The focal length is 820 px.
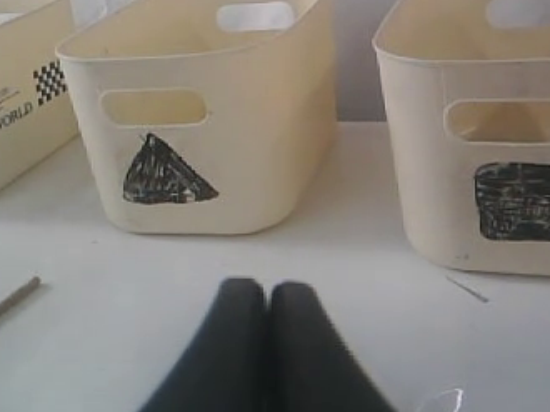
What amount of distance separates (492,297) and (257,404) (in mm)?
442

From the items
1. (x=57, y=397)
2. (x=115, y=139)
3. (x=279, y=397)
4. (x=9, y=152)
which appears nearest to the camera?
(x=279, y=397)

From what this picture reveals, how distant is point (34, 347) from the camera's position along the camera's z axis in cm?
53.6

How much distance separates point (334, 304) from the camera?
0.530 meters

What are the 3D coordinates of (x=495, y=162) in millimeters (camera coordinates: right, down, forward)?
(130, -26, 486)

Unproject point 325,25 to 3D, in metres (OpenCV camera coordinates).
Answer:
(0.042, -0.148, 0.667)

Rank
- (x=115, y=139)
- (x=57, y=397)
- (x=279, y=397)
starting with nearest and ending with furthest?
(x=279, y=397) < (x=57, y=397) < (x=115, y=139)

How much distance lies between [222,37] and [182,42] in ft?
0.139

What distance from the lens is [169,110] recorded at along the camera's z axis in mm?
587

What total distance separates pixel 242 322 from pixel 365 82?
0.747m

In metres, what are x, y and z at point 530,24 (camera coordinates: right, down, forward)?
(0.221, -0.157, 0.700)

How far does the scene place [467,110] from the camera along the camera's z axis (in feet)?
1.615

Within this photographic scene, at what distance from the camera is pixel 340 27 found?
2.649 feet

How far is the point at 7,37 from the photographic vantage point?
0.730 m

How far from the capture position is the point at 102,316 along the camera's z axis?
1.824ft

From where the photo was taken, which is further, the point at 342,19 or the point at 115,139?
the point at 342,19

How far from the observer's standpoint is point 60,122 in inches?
32.51

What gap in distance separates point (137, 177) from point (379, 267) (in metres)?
0.189

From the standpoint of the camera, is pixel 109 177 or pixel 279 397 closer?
pixel 279 397

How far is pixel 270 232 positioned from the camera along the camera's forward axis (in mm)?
624

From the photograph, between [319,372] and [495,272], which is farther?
[495,272]

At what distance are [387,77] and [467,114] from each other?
5.3cm

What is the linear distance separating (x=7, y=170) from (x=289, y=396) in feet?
2.396
